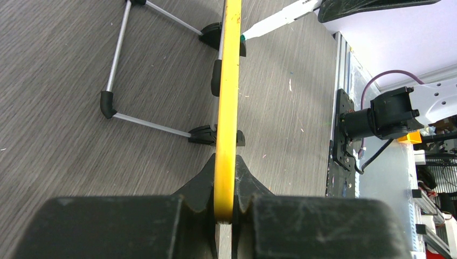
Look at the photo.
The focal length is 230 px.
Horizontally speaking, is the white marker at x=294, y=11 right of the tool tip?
yes
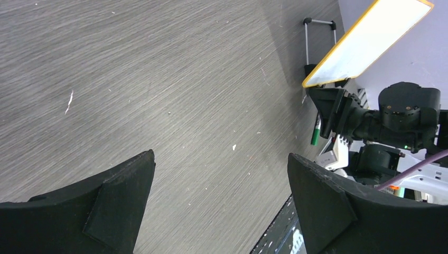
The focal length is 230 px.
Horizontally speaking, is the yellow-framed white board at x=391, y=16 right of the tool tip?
yes
